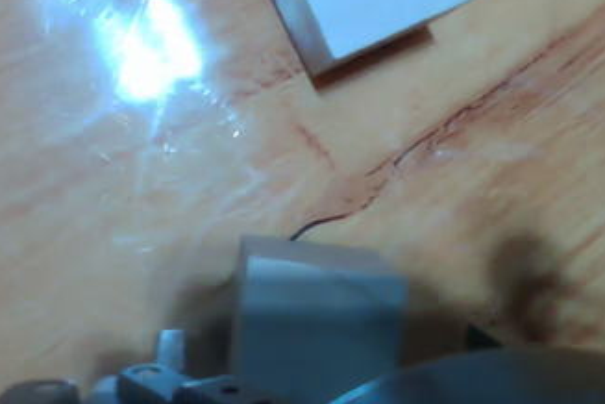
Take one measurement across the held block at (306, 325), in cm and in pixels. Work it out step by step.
Actual span ≈ 5.1 cm
Edges: (236, 319), (402, 335)
Span in pixels = sqrt((402 - 236)^2 + (335 - 319)^2) = 167 px
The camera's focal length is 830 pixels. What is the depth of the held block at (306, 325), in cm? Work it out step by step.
Distance = focal length * actual span / span in pixels = 830 * 5.1 / 167 = 25.3 cm
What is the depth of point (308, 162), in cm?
31.2
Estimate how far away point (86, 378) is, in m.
0.31
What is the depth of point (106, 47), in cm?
31.2
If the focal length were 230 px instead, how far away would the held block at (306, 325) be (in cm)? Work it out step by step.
Distance = focal length * actual span / span in pixels = 230 * 5.1 / 167 = 7.0 cm
